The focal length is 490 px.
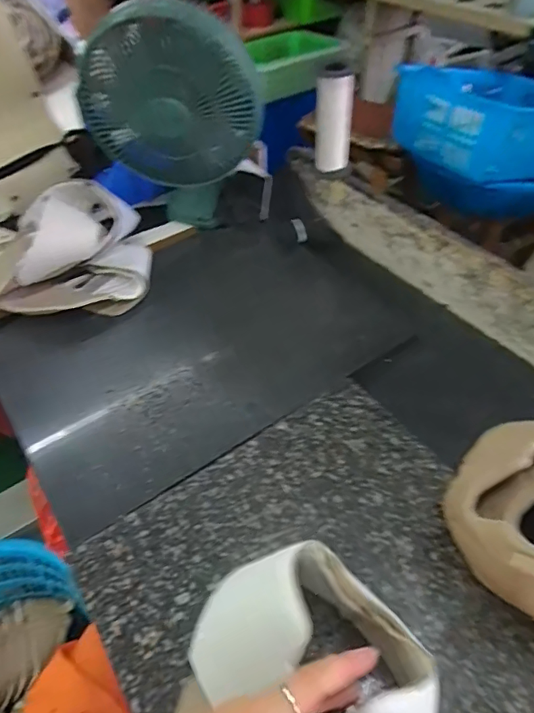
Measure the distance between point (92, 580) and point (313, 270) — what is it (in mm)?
564

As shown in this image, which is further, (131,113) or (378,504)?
(131,113)

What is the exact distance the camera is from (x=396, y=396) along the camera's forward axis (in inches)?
23.08

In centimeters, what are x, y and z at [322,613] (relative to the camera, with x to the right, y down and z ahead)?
(4.6, 21.5, 41.4)

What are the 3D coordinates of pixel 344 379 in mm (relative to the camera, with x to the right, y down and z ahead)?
(89, 26, 572)

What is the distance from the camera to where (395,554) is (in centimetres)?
43.8

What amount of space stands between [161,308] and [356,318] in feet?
0.879

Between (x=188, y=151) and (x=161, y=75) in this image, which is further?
(x=188, y=151)

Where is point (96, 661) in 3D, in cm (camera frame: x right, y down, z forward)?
(-19.0, 33.9, 54.3)

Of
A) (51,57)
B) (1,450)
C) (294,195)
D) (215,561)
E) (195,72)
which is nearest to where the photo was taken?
(215,561)

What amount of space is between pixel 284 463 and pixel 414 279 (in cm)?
34.0

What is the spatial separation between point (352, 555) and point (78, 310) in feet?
1.457

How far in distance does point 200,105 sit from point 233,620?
571 millimetres

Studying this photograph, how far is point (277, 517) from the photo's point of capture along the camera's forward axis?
46.2cm

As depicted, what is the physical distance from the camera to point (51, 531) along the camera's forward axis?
66.8 centimetres

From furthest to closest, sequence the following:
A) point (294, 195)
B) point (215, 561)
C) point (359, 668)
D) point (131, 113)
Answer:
point (294, 195) > point (131, 113) > point (215, 561) > point (359, 668)

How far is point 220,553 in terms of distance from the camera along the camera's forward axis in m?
0.440

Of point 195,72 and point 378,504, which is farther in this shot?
point 195,72

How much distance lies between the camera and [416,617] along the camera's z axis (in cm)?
40.3

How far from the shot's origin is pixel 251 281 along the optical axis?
814 millimetres

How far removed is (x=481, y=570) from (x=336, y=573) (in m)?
0.115

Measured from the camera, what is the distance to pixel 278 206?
2.567 ft

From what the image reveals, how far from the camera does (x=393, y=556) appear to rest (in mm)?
437
